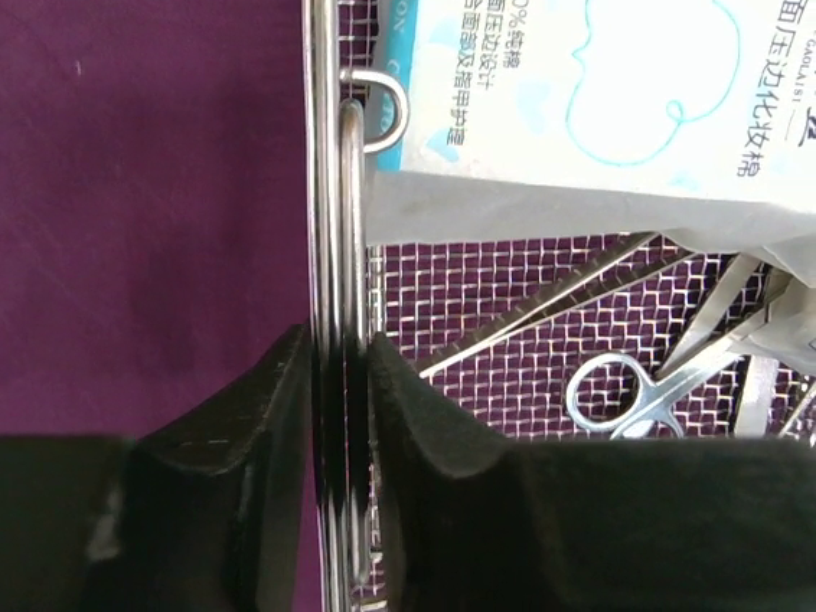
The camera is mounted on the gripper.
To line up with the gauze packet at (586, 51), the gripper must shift right.
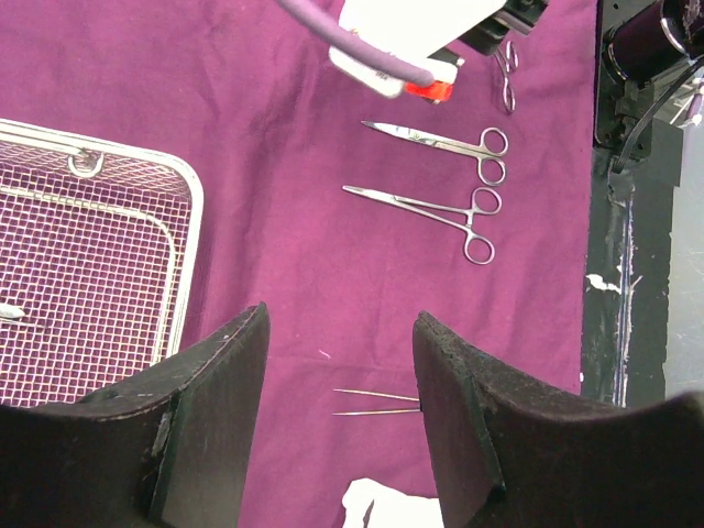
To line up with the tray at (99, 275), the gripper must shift left.
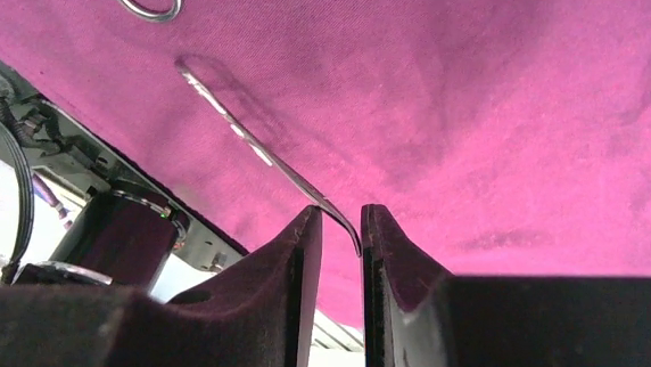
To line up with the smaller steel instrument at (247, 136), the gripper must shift left.
